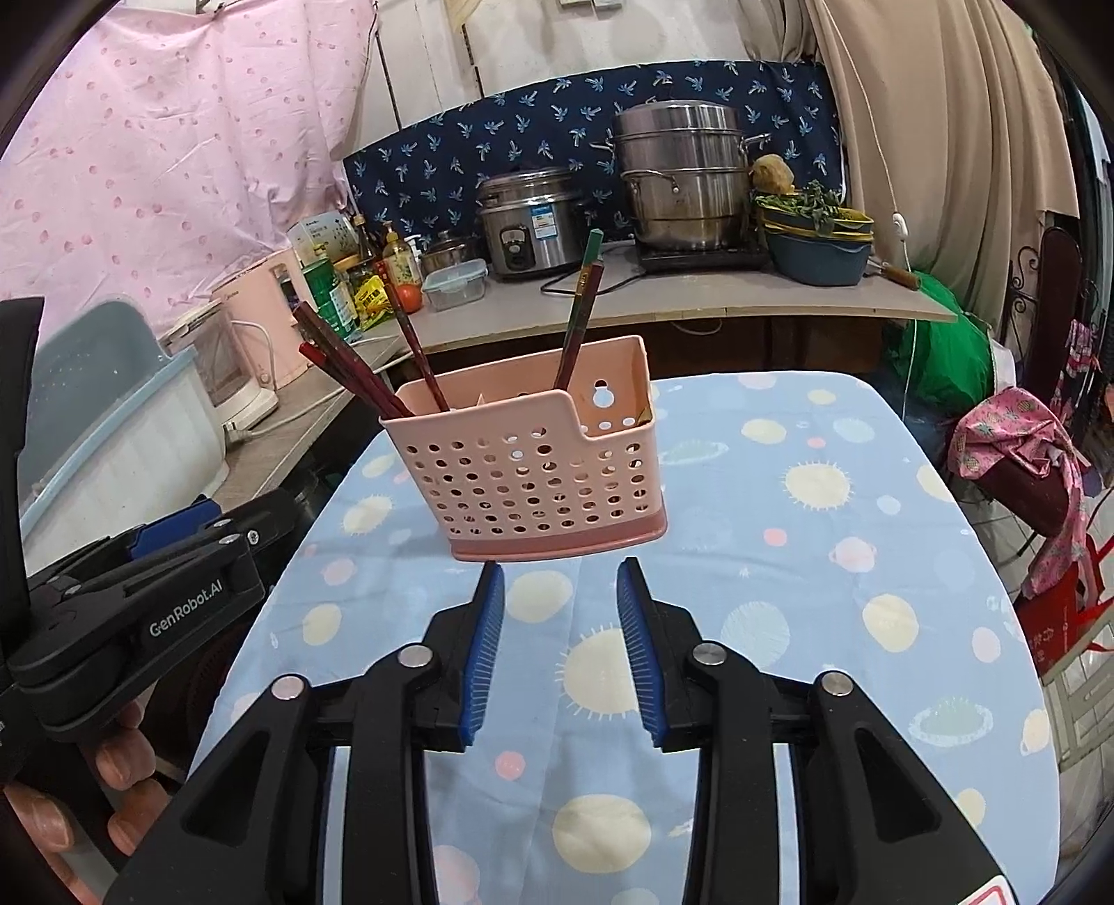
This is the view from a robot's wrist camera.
Grasp planning: width of the pink basket at 535,473?
=> 175 millimetres
